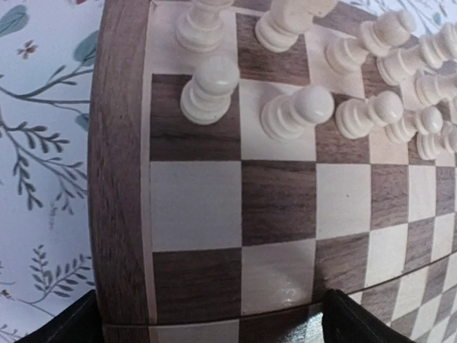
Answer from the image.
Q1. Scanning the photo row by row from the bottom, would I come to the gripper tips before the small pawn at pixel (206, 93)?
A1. yes

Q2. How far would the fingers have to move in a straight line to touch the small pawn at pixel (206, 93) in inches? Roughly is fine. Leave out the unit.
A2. 3

